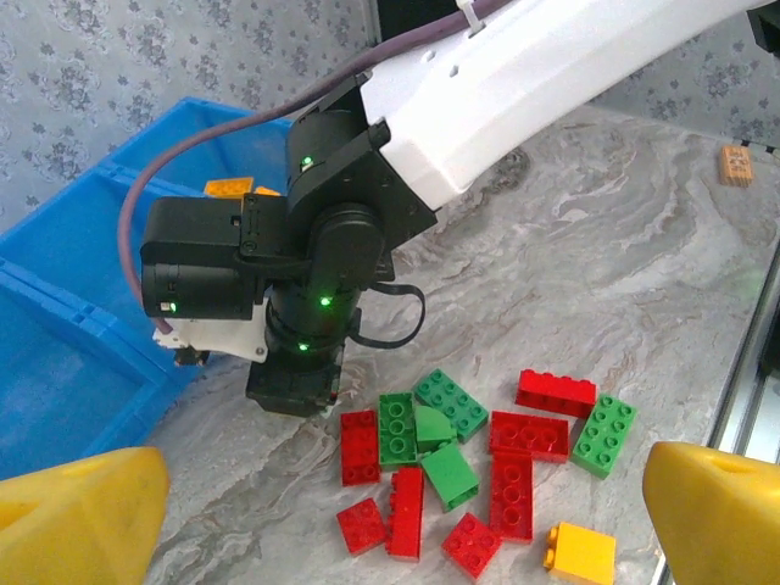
**Question:** If I want a cropped picture showing the green lego at (436,390) without the green brick at (600,444), should I cut from the left or right side?
1: right
2: left
**Answer:** 1: right

**Question:** Is the red lego at (549,393) neither left of the centre nor in the exact middle of the photo?
1: yes
2: no
**Answer:** 1: yes

**Question:** From the wrist camera's view, if the gripper slides left, is it moving toward or away from the green brick at (600,444)?
1: away from
2: toward
**Answer:** 1: away from

